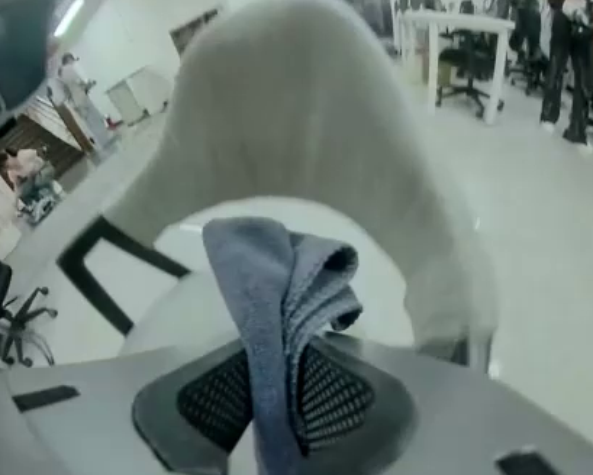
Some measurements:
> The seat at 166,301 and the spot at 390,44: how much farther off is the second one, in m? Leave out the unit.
2.947
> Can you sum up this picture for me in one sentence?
A blue-grey cloth is held between the dark, mesh-patterned fingers of a gripper in front of a pale chair in a bright room.
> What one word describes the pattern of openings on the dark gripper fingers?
Mesh
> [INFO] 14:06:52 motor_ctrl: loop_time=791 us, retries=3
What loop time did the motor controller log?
791 us
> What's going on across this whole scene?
A gripper with dark fingers is holding a folded blue-grey cloth in front of a pale, curved chair. Behind it is a bright room with a light, shiny floor, a white table and dark office chairs on wheels. A few people can be seen near the edges of the view.
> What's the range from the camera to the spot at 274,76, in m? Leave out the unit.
0.221
